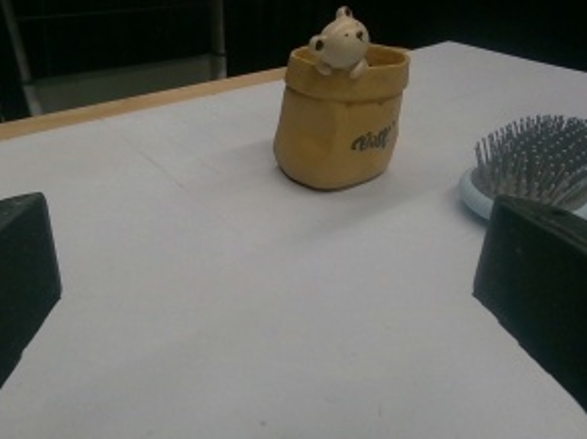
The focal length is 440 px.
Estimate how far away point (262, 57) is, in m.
2.294
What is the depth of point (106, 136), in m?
0.368
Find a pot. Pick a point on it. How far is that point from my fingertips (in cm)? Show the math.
Where the fingertips would meet: at (265, 220), depth ≈ 10.8 cm
Pot: at (341, 116), depth ≈ 26.0 cm
Ahead = object depth − fingertip depth = 26.0 − 10.8 = 15.2 cm
Right of the fingertips ≈ 5.2 cm
Down from the fingertips ≈ -6.9 cm
Straight-line distance = √(ahead² + right² + down²) = √(15.2² + 5.2² + (-6.9)²) = 17.5 cm
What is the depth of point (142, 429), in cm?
15.4
